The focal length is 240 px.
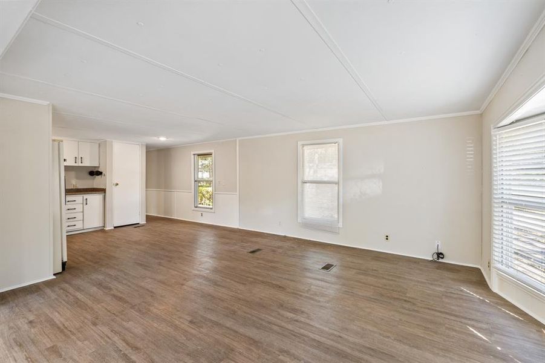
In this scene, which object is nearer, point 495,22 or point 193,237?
point 495,22

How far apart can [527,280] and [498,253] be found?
1.59ft

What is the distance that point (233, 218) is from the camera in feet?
21.1

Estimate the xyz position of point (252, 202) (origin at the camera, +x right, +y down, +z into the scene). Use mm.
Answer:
(-509, 548, 6051)

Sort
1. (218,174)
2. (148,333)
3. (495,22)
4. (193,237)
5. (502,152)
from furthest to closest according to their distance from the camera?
(218,174) → (193,237) → (502,152) → (148,333) → (495,22)

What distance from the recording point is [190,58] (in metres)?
2.00

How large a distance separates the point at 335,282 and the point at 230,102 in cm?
277

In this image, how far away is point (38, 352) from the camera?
1863mm

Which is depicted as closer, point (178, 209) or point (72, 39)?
point (72, 39)

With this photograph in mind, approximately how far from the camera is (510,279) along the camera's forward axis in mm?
2535

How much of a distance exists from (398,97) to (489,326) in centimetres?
257

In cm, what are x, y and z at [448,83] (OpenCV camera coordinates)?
(189, -106, 255)

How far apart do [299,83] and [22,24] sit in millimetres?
2146

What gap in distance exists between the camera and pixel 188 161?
7.42m

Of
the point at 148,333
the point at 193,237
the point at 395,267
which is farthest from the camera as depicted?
the point at 193,237

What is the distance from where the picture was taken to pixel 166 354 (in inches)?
72.0

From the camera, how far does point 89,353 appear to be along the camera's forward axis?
1839 millimetres

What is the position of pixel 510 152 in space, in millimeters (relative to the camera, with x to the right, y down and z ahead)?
(2603, -315, 2598)

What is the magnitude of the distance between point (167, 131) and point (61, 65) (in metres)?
3.17

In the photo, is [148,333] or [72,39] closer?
[72,39]

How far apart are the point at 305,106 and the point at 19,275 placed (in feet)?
14.2

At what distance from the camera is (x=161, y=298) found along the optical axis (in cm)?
268

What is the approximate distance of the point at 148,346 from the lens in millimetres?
1921
